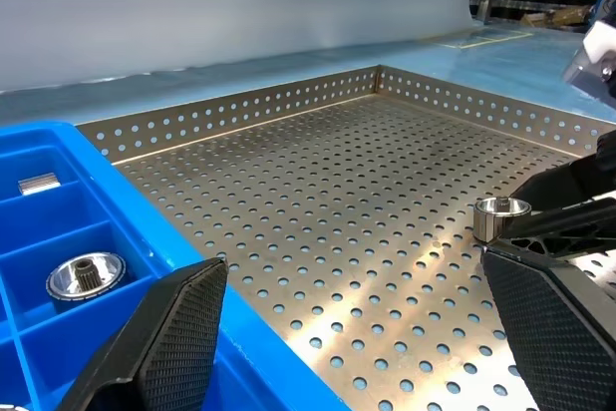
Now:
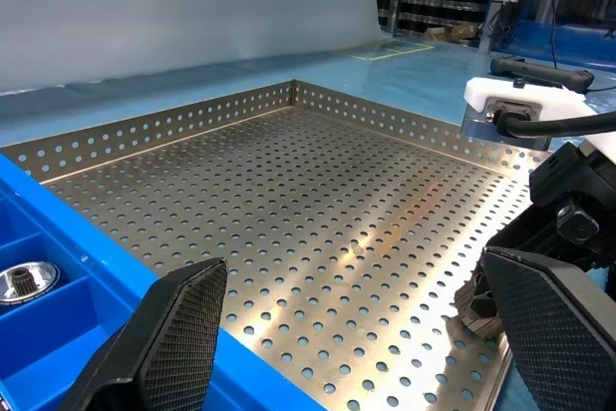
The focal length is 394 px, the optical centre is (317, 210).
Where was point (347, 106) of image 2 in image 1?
[438, 93]
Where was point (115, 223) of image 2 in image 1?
[181, 207]
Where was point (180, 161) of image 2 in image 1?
[254, 146]
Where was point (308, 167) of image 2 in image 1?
[392, 157]
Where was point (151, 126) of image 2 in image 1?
[226, 108]
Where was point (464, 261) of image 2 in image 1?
hidden
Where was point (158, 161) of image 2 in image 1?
[232, 145]
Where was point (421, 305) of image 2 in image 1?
hidden
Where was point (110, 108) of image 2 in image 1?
[189, 93]
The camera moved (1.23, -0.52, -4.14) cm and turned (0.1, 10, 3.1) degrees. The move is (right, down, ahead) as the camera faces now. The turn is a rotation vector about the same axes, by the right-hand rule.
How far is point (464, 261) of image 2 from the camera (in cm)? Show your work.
Match in image 1: hidden, so can't triangulate
Depth by eye ≈ 30.8 cm
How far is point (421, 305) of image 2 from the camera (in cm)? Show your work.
Match in image 1: hidden, so can't triangulate
Depth by eye ≈ 26.7 cm
